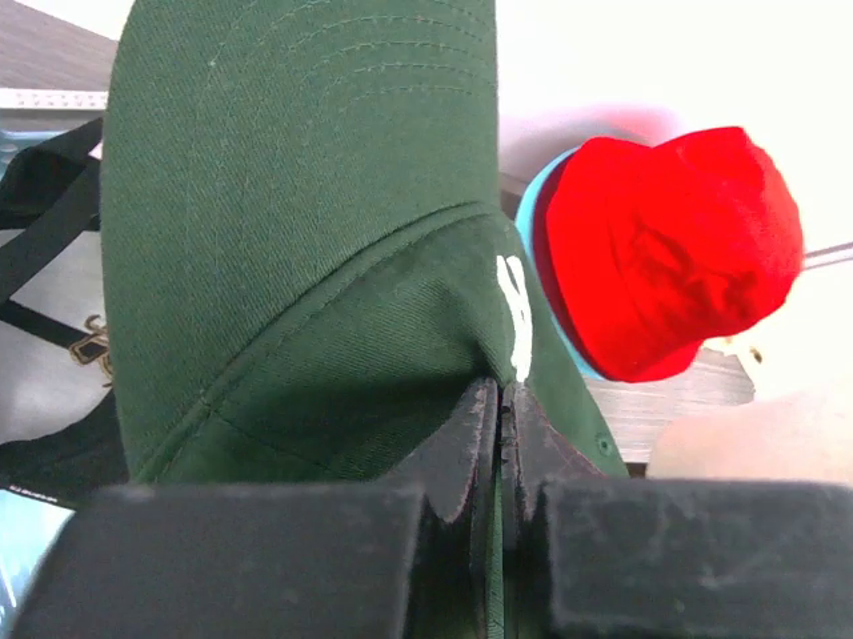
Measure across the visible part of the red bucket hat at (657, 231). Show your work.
Actual span ≈ 20.3 cm
Edge pixels: (597, 137), (725, 336)
Span in pixels = √((725 - 597)² + (336 - 137)²) = 237 px
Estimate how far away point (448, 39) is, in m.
0.142
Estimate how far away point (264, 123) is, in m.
0.113
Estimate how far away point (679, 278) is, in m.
0.429
